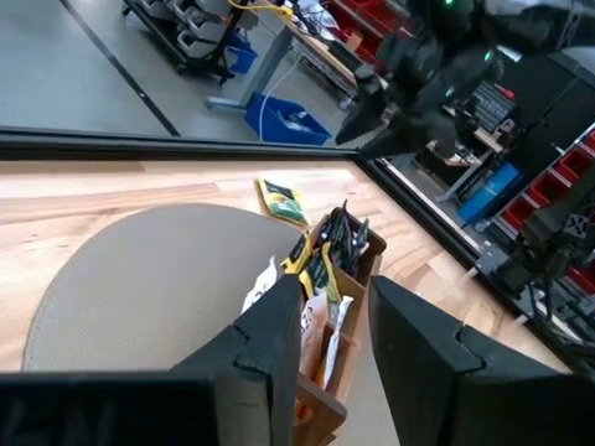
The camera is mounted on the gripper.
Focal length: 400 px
[request] I'd like the distance from the camera to the tray located at 352,268. No need to be exact.
[reply] ~39cm
[request] Is the spot at 195,240 further back in the scene than the spot at 202,20?
[reply] no
[request] Give me the range from the camera to the spot at 342,229. No need to be exact.
[reply] ~40cm
[request] Q: distance between the spot at 195,240 and the tray located at 352,268? No need to be exact.
[reply] ~15cm
